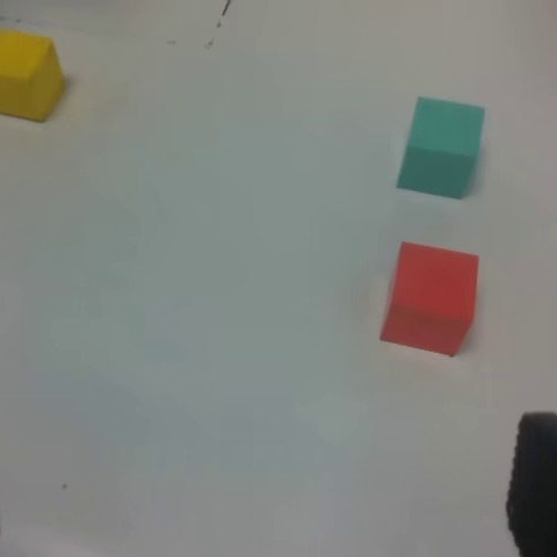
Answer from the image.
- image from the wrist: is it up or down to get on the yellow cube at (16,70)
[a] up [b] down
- [a]
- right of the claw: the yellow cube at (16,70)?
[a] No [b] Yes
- [a]
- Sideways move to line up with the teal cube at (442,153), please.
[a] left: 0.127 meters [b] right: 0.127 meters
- [b]
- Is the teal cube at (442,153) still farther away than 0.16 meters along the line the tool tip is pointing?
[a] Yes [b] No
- [a]
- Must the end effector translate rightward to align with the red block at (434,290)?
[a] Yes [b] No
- [a]
